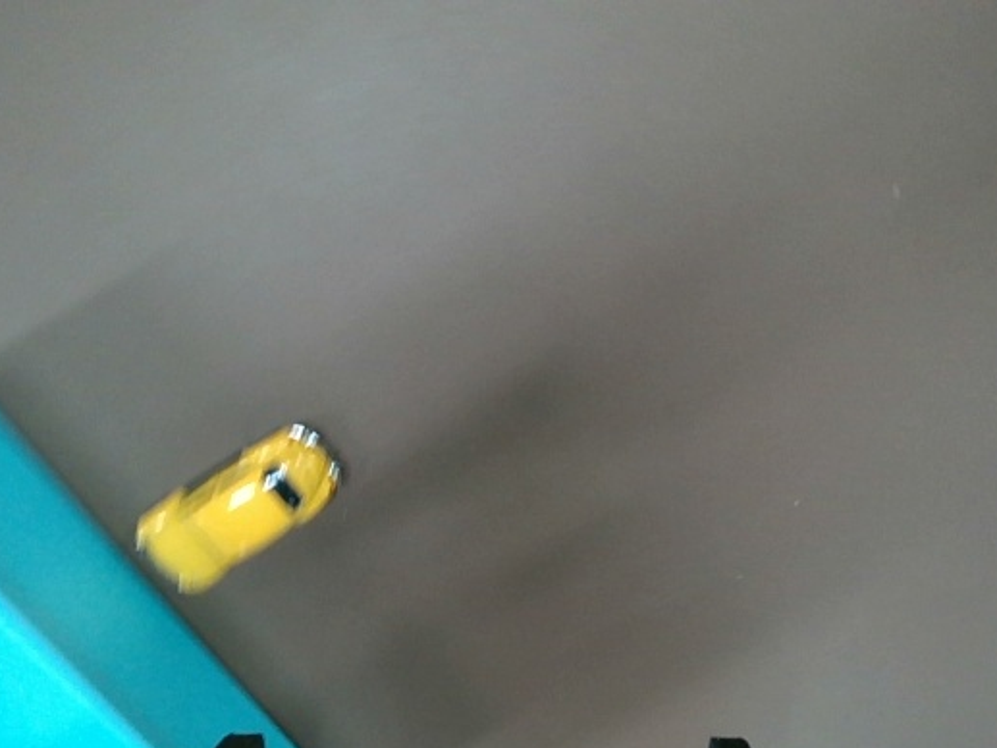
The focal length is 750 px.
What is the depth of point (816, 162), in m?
0.38
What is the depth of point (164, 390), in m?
0.38
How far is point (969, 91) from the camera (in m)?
0.38
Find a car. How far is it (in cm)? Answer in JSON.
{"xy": [238, 504], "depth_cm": 36.9}
